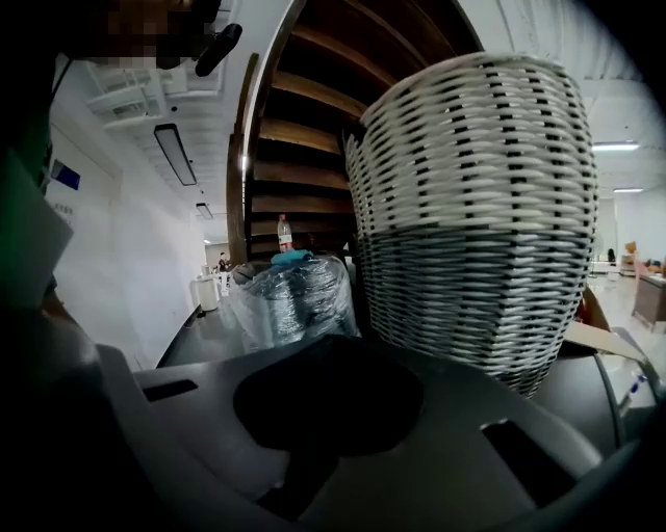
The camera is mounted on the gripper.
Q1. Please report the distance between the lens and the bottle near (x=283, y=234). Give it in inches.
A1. 29.5 in

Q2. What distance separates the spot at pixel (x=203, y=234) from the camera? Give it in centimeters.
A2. 464.6 cm

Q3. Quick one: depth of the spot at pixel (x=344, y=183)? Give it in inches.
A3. 51.5 in

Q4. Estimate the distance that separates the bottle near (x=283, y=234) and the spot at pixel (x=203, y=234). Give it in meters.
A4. 5.970 m

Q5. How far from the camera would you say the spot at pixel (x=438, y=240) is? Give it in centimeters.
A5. 12.1 cm

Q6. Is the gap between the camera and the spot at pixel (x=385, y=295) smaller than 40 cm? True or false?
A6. True

